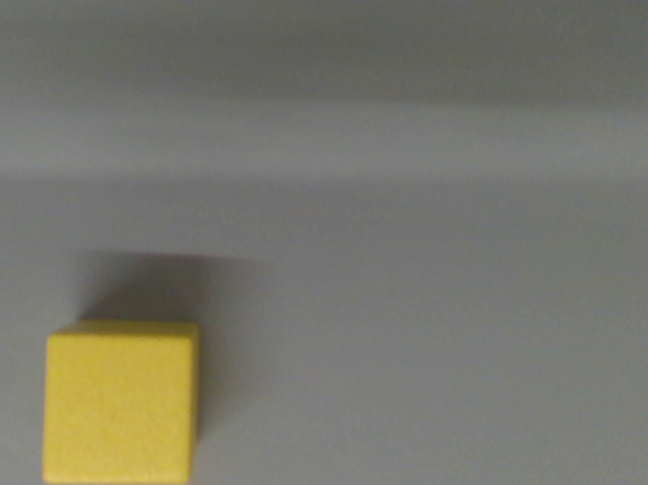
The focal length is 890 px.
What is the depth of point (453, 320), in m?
0.315
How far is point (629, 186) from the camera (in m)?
0.316
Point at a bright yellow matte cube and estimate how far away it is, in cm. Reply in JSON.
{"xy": [119, 409], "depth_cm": 26.8}
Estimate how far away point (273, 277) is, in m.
0.316
